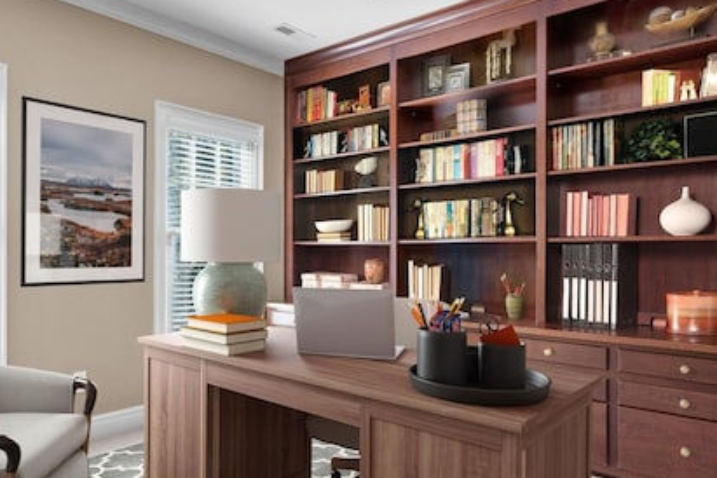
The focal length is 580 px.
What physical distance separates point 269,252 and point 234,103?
98.0 inches

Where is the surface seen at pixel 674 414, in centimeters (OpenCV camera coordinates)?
(148, 84, 293)

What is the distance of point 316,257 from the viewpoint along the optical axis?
16.3 feet

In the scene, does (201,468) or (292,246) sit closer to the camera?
(201,468)

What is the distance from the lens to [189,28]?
3960 mm

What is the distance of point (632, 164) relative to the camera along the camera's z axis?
3280mm

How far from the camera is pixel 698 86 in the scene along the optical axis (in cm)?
331

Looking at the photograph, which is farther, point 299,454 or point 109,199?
point 109,199

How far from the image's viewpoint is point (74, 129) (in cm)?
328

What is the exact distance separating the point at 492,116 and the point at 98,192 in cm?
263

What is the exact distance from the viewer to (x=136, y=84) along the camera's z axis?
12.0ft

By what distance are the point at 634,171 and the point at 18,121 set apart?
11.4ft

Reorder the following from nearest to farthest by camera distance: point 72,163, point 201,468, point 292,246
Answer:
point 201,468
point 72,163
point 292,246

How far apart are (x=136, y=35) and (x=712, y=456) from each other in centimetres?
393

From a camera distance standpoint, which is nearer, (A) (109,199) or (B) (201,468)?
(B) (201,468)

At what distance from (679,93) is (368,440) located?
2.66 m

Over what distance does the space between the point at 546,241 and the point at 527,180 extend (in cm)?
51

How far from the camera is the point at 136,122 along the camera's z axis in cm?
365

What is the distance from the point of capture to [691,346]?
2839 mm

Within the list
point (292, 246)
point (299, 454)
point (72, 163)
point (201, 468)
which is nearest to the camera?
point (201, 468)

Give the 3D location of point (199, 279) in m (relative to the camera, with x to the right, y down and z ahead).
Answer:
(-0.65, 0.17, 2.30)

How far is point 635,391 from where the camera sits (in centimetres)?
302

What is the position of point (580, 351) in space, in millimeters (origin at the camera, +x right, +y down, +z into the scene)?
(1140, 592, 3175)
